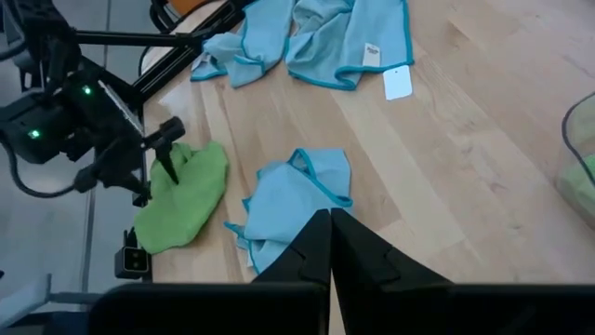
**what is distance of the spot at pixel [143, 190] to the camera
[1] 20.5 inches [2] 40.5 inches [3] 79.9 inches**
1

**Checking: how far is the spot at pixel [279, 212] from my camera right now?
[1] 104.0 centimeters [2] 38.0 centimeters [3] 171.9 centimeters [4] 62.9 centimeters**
2

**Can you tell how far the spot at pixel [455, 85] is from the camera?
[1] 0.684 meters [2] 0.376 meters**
2

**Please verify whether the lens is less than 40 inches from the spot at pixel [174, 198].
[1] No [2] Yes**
2

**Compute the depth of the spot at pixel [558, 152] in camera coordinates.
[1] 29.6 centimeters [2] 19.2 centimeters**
1

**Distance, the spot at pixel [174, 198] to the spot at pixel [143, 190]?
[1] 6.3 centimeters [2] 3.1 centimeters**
1

